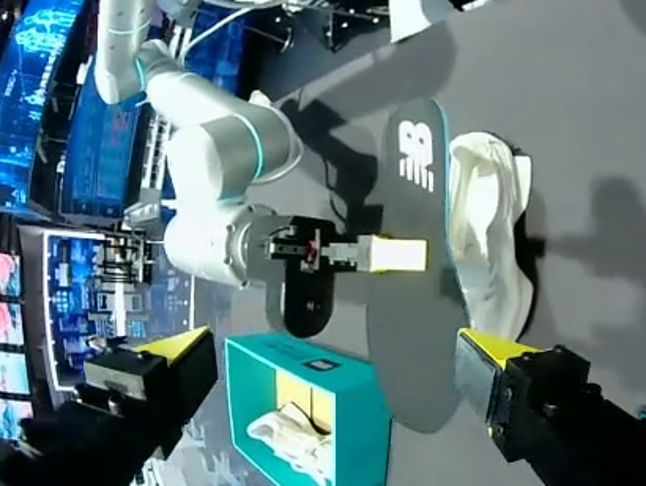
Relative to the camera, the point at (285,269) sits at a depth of 28.8 cm.
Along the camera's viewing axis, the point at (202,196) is 39.9 cm out.
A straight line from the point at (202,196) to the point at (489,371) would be 38.6 cm long.
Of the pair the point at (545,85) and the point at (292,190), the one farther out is the point at (292,190).
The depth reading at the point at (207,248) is 36.3 cm.
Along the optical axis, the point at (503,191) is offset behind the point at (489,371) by 24.9 cm.
